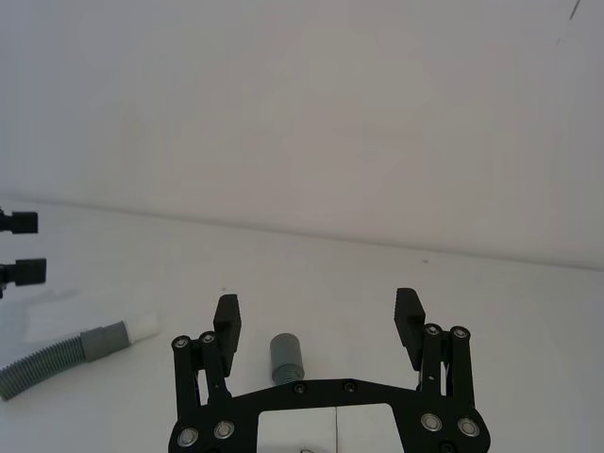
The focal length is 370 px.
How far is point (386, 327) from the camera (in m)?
0.384
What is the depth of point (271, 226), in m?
0.581
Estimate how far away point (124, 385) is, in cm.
31.7
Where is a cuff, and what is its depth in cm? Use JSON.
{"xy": [287, 355], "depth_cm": 31.6}
